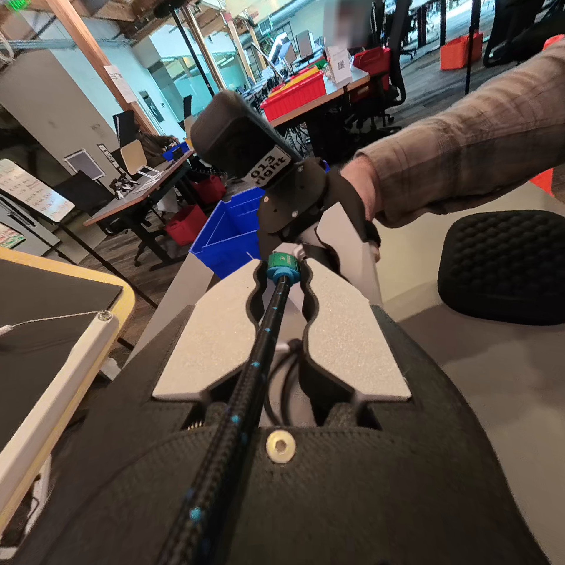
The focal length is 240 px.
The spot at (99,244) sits 460 cm from the camera.
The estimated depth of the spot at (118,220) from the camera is 263 cm.
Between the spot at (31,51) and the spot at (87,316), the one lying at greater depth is the spot at (31,51).
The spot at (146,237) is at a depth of 234 cm.
